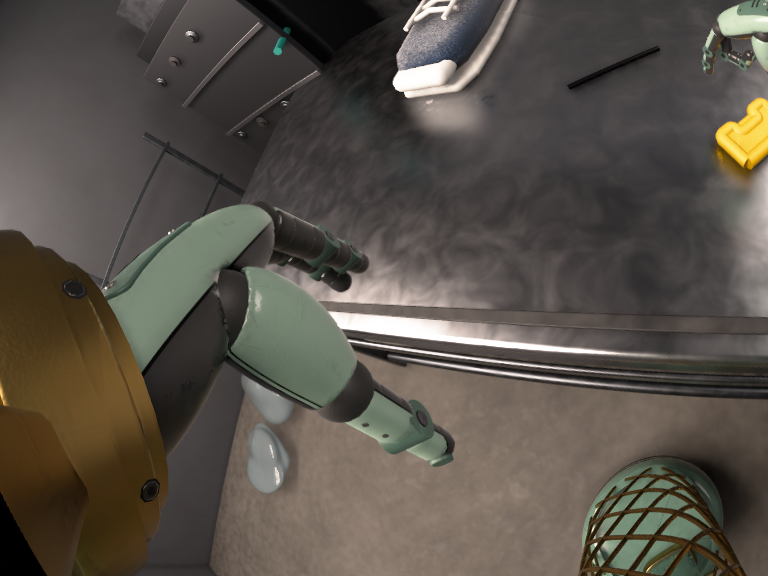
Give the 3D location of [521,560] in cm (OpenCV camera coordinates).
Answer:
(44.1, 87.3, 88.1)

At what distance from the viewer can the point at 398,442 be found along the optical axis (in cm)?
10.6

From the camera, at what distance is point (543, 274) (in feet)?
1.17

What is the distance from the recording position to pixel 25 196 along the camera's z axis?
1131 mm

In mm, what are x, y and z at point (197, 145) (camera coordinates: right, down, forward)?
(-1113, -851, 1866)

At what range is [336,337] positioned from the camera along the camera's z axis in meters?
0.09

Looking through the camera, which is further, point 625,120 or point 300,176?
point 300,176

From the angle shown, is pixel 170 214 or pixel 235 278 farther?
pixel 170 214

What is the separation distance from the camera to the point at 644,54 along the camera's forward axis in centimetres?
33.7

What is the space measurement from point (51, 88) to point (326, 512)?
2567 millimetres

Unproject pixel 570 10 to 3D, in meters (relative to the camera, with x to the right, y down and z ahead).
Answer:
(0.331, -0.493, 0.455)

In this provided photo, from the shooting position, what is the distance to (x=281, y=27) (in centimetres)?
94.2

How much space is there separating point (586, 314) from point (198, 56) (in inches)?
54.26

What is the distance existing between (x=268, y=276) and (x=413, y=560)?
1.45m

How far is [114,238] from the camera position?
60.42 inches

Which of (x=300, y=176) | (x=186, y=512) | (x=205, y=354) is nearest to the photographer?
(x=205, y=354)

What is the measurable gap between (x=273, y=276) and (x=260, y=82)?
132.5 cm

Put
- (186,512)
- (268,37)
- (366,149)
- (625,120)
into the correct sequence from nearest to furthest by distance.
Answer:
1. (625,120)
2. (366,149)
3. (268,37)
4. (186,512)

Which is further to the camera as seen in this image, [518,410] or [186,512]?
[186,512]

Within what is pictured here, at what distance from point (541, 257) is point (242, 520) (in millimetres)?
2219

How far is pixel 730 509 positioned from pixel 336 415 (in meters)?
1.23

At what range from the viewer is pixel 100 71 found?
1334mm

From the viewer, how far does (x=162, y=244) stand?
0.233 ft
